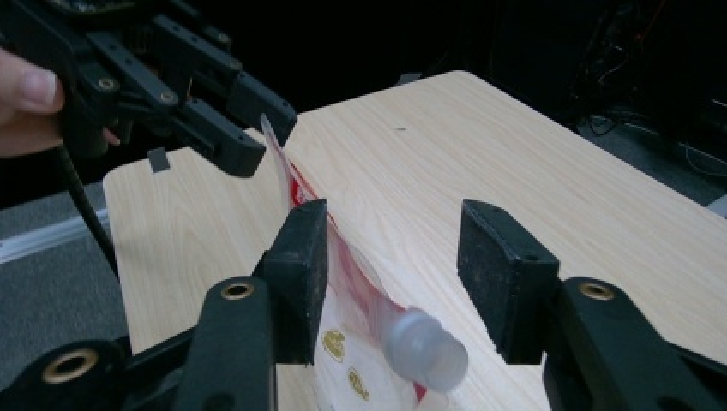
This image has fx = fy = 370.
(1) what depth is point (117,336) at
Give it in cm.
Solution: Somewhere near 93.3 centimeters.
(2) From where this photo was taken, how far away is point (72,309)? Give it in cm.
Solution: That's 97.9 centimeters.
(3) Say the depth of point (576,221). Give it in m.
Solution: Its depth is about 0.416 meters.
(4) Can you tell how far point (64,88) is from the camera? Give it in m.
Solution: Approximately 0.172 meters.
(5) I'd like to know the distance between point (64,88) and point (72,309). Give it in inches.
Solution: About 42.3 inches.
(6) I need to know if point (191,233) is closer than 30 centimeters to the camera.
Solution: no
